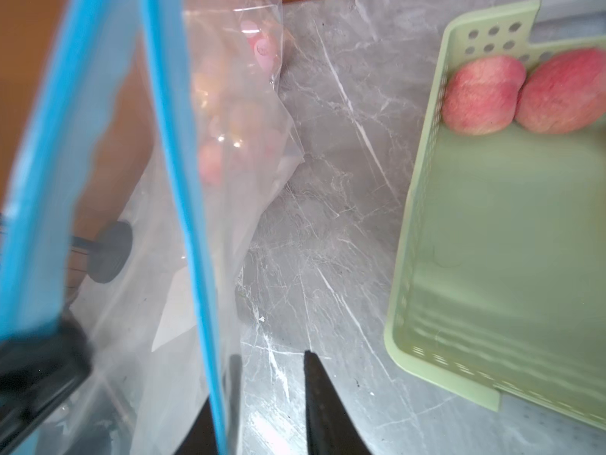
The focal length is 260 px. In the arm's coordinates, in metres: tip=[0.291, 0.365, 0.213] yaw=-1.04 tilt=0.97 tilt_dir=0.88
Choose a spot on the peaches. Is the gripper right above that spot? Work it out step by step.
Peaches: pixel (483, 94)
Where the gripper would land: (363, 354)
Offset right in the picture ≈ 0.142 m
Offset up in the picture ≈ 0.202 m
Picture right, in the arm's axes = (cos(yaw), sin(yaw)) = (cos(-1.04), sin(-1.04)) = (0.506, -0.862)
Picture up, in the arm's axes = (-sin(yaw), cos(yaw)) = (0.862, 0.506)
Move = offset right × picture right + offset up × picture up = 0.142 × (0.506, -0.862) + 0.202 × (0.862, 0.506) = (0.246, -0.020) m
Goal = tip + move = (0.291, 0.365) + (0.246, -0.020) = (0.537, 0.345) m
Distance to move = √(0.246² + (-0.020)²) = 0.247 m
Lined up (within 0.02 m)? 0.247 ≥ 0.02, so no
